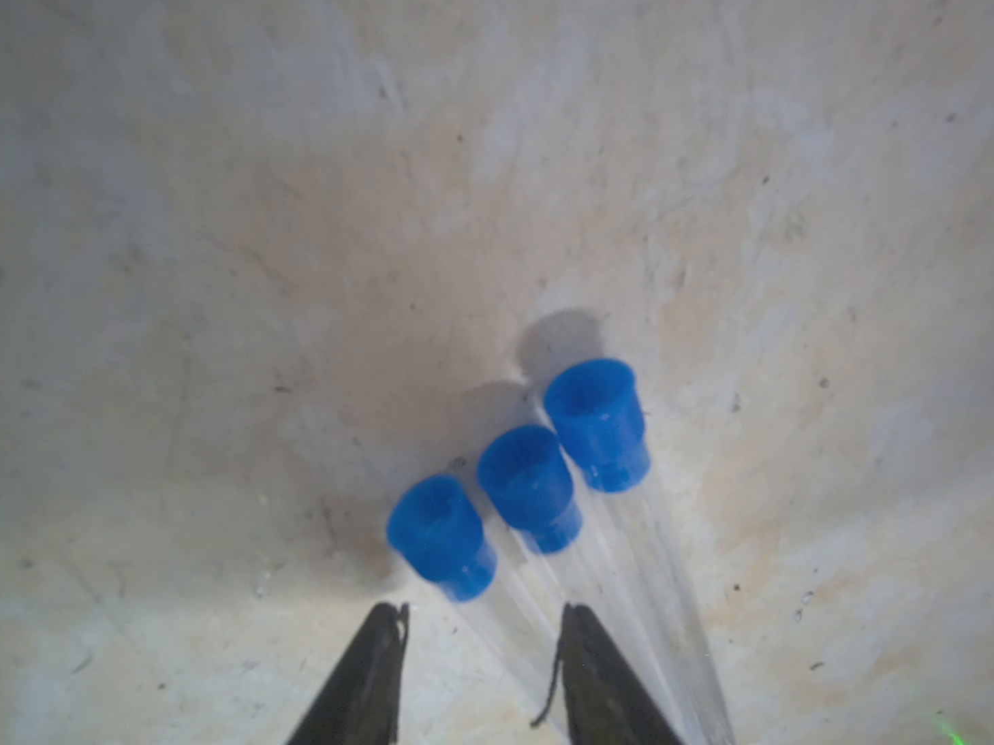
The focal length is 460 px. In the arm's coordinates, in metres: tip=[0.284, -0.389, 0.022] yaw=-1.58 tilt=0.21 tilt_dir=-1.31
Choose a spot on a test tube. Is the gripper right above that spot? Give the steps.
Test tube: at (590, 402)
Where the gripper would land: (459, 588)
Error right in the image ≈ 0.021 m
Error up in the image ≈ 0.047 m
Image right, in the arm's axes = (cos(yaw), sin(yaw)) = (cos(-1.58), sin(-1.58)) = (-0.009, -1.000)
Image up, in the arm's axes = (-sin(yaw), cos(yaw)) = (1.000, -0.009)
Move = error right · image right + error up · image up = 0.021 · (-0.009, -1.000) + 0.047 · (1.000, -0.009) = (0.047, -0.021) m
Target = tip + move = (0.284, -0.389) + (0.047, -0.021) = (0.331, -0.410) m
Distance to move = √(0.047² + (-0.021)²) = 0.051 m
Lined up (within 0.02 m)? 0.051 ≥ 0.02, so no
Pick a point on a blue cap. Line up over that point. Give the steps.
Blue cap: at (435, 528)
Where the gripper would land: (459, 588)
Error right in the image ≈ -0.006 m
Error up in the image ≈ 0.028 m
Image right, in the arm's axes = (cos(yaw), sin(yaw)) = (cos(-1.58), sin(-1.58)) = (-0.009, -1.000)
Image up, in the arm's axes = (-sin(yaw), cos(yaw)) = (1.000, -0.009)
Move = error right · image right + error up · image up = -0.006 · (-0.009, -1.000) + 0.028 · (1.000, -0.009) = (0.028, 0.006) m
Target = tip + move = (0.284, -0.389) + (0.028, 0.006) = (0.312, -0.383) m
Distance to move = √(0.028² + 0.006²) = 0.029 m
Lined up to begin with (within 0.02 m)? 0.029 ≥ 0.02, so no
